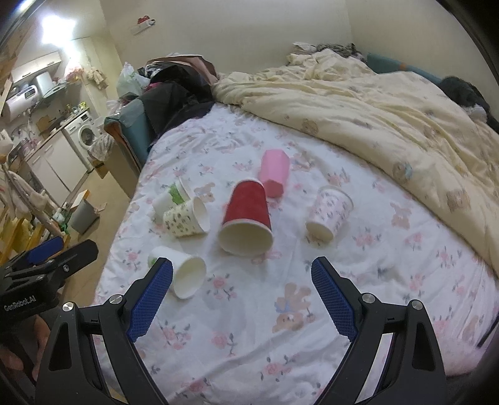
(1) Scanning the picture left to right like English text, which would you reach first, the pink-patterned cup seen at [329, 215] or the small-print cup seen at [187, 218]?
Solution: The small-print cup
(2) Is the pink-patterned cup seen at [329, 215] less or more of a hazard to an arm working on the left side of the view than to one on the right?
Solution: Less
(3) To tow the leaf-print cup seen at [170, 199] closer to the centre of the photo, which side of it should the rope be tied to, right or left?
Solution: Right
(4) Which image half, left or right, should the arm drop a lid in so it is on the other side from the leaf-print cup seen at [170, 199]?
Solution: Right
